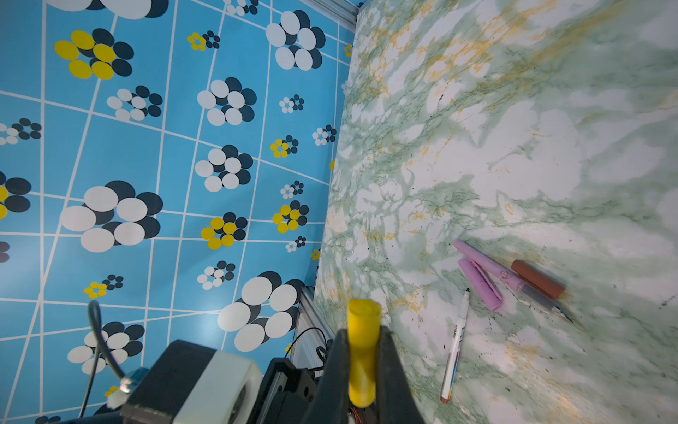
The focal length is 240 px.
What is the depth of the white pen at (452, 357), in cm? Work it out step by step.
Real span ≈ 13.3 cm
Endpoints: (443, 403), (467, 288)
Apparent span = √((467 - 443)² + (403 - 288)²) = 117 px
Distance from the camera = focal length · real span / apparent span = 240 · 13.3 / 117 = 27.3 cm
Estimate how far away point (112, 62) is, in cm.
43.7
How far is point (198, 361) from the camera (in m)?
0.114
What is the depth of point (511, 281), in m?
0.229
